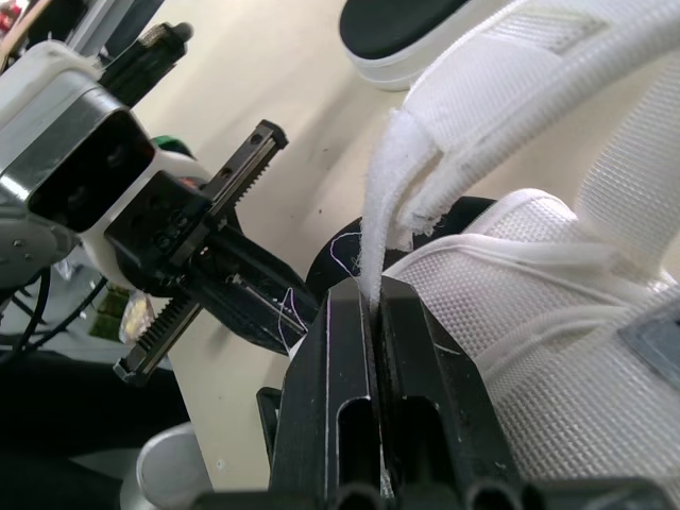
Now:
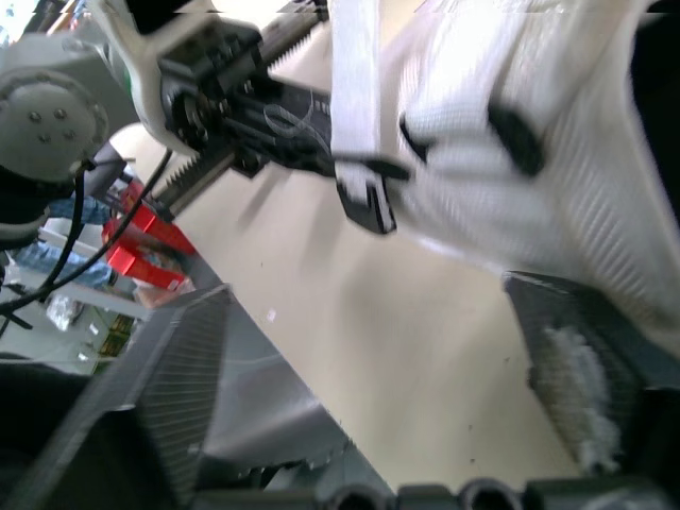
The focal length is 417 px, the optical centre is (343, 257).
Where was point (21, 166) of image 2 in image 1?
out of view
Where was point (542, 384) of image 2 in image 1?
on the gripper
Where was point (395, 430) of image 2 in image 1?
out of view
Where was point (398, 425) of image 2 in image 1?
out of view
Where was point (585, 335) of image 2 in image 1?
on the gripper
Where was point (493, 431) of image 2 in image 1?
out of view
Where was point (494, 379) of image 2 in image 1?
out of view
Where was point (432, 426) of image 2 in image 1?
out of view
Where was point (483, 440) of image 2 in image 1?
out of view
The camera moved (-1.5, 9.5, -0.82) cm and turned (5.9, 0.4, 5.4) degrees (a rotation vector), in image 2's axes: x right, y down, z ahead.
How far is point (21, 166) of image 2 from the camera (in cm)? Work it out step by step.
In image 1: out of view, so can't triangulate
Depth by eye ≈ 19.7 cm
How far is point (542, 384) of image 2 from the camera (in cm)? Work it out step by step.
In image 1: it moves with the camera, so can't triangulate
Depth by eye ≈ 8.1 cm
